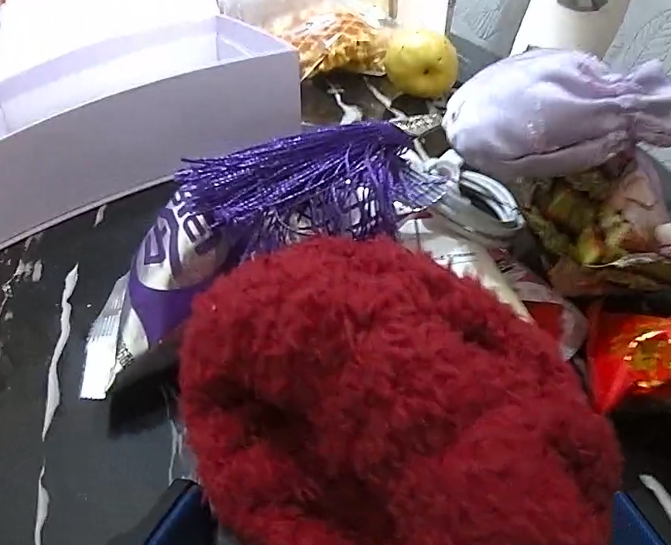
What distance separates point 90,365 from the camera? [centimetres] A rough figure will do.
approximately 14 centimetres
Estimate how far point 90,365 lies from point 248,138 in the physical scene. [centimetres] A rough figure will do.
approximately 17 centimetres
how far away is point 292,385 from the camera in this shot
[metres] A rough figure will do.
approximately 0.08 metres
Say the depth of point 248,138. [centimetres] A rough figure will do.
approximately 26 centimetres
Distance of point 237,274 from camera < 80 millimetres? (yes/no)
no
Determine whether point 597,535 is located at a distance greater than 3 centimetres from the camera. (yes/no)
yes
